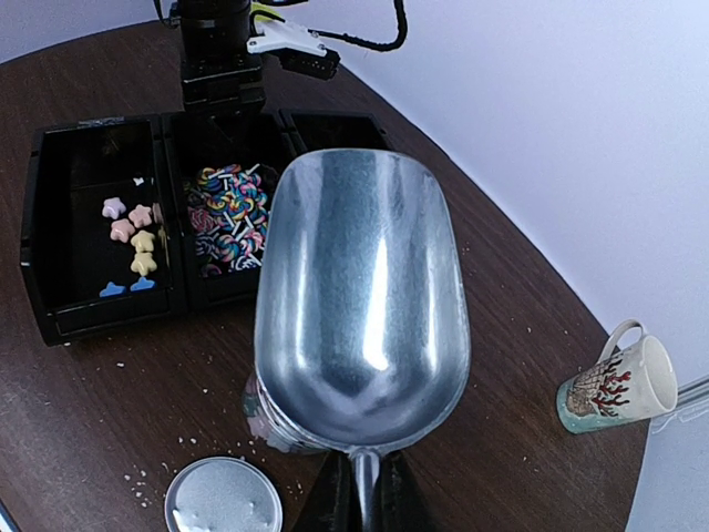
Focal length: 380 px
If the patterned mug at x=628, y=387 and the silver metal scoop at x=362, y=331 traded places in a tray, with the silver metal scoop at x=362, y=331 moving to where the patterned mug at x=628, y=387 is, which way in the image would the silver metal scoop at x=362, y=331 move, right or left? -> right
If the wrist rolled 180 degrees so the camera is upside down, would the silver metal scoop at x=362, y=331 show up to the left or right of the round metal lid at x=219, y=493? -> left
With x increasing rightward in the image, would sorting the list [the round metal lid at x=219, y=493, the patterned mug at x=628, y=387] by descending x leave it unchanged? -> no
